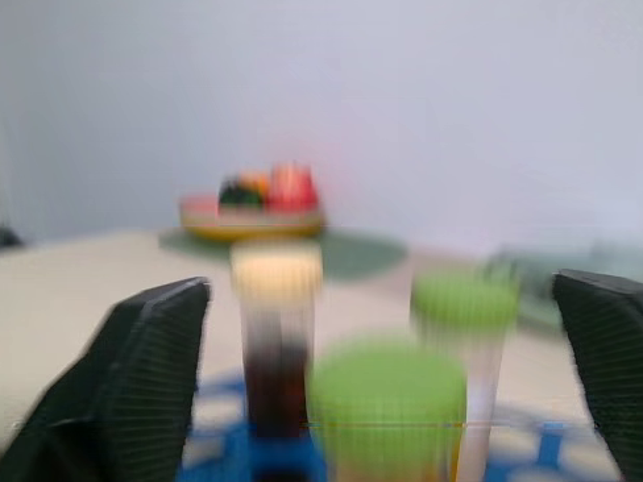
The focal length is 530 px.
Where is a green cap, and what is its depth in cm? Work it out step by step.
Pixel: (468, 302)
Opposite edges: (411, 302), (518, 302)
Apparent size = 518 - 411 = 107 px
Actual size ~ 3.1 cm
Distance from the camera = focal length * actual size / apparent size = 530 * 3.1 / 107 = 15.4 cm
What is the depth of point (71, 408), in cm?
6.2
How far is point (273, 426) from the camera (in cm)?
19.5
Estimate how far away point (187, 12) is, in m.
0.795
